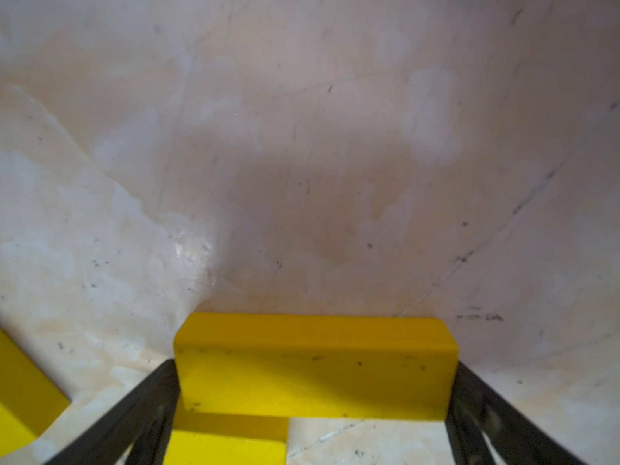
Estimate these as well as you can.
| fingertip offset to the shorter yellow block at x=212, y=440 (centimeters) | left by 3.2 / down by 1.4 / back by 1.2 |
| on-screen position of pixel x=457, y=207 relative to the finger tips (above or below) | above |
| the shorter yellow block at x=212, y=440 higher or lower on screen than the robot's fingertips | lower |
